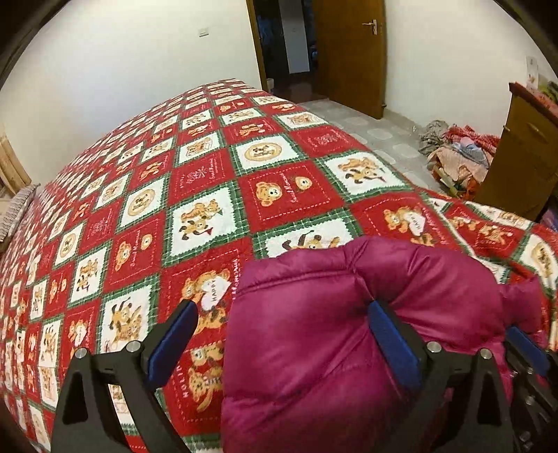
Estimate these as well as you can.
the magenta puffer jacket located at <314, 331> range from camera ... 101 mm
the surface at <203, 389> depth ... 104 mm
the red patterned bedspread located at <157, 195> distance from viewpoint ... 228 mm
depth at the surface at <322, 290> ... 109 mm
